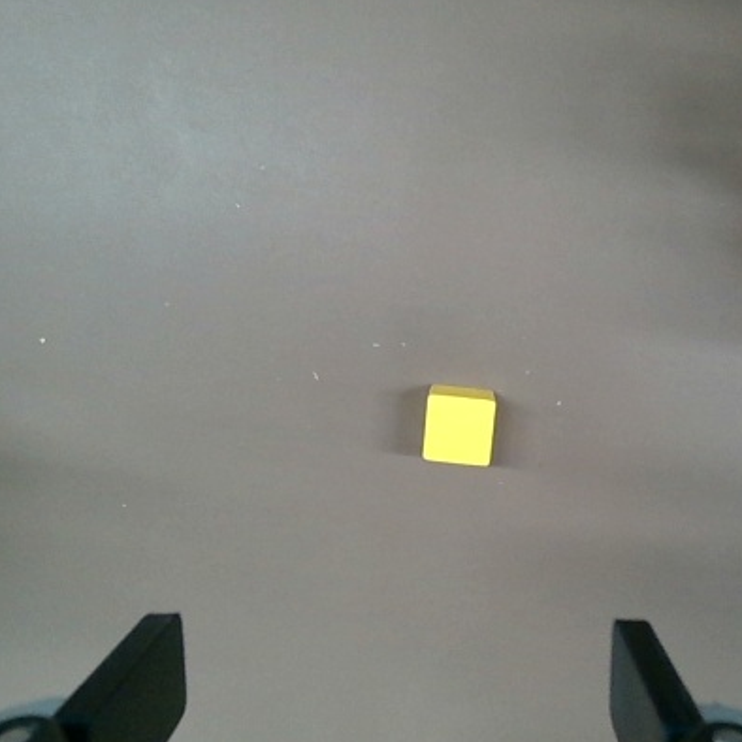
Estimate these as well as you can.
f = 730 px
> The yellow cube at (458, 434) — how far ahead of the fingertips along the approach axis? Round it.
Around 37 centimeters.
> How much left-right adjustment before the fingers are lined up with the yellow cube at (458, 434)? Round it.
2 centimeters right.
